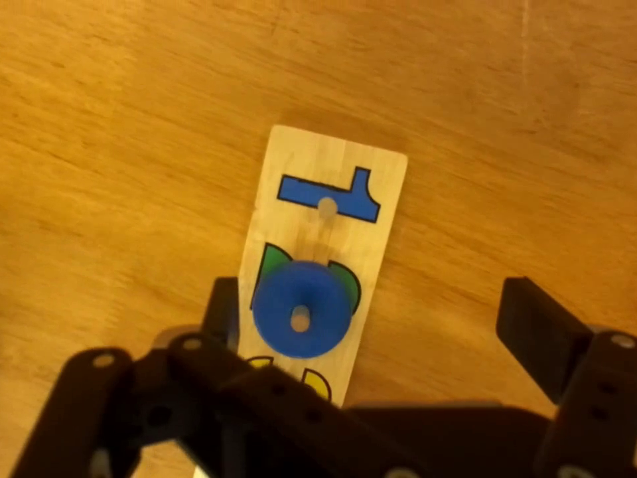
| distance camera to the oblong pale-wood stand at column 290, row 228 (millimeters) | 199 |
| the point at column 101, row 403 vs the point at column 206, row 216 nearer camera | point at column 101, row 403 |
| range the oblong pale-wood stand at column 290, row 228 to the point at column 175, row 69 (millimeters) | 79 |
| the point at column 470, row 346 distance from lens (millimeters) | 212 |
